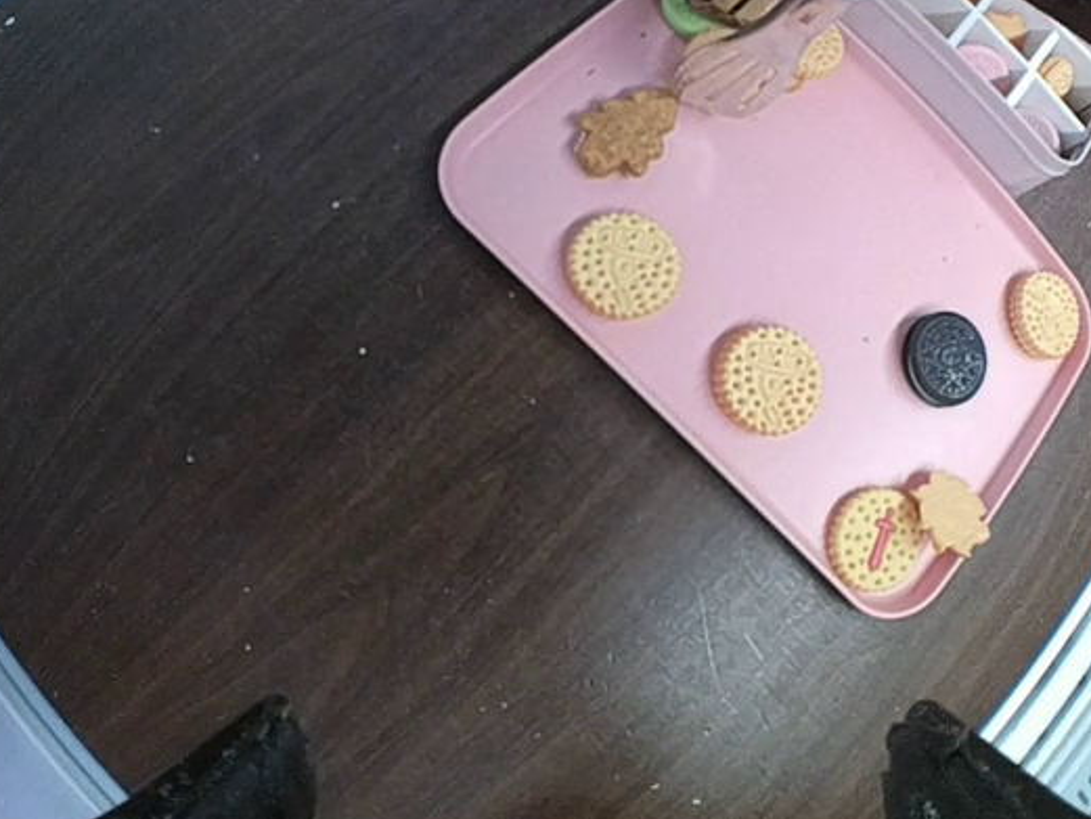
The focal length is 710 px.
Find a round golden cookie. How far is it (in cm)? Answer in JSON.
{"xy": [622, 264], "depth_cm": 29.5}
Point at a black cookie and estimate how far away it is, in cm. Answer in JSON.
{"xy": [943, 344], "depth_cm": 30.8}
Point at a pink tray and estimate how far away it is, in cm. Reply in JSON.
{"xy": [836, 216], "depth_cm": 32.0}
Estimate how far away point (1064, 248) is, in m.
0.342
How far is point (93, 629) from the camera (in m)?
0.259
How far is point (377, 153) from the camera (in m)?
0.300
